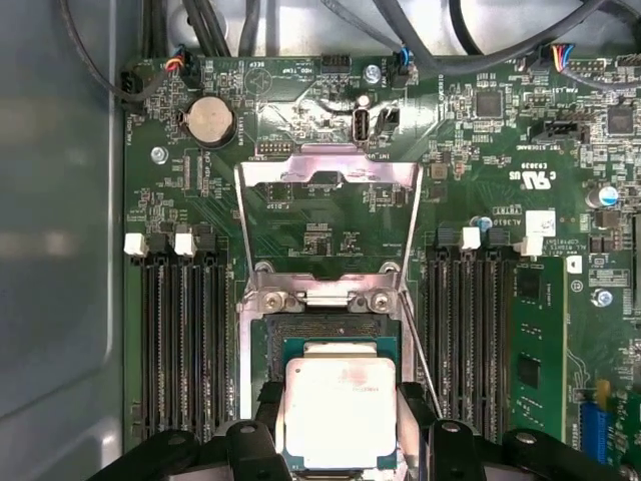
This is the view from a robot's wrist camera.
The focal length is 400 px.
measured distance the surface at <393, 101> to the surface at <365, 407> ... 128 millimetres.
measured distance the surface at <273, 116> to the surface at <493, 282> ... 119 millimetres.
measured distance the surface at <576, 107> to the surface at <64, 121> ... 208 millimetres.
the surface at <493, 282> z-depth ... 170 millimetres.
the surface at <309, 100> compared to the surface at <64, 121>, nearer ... The surface at <64, 121>.
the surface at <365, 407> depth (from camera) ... 151 millimetres.
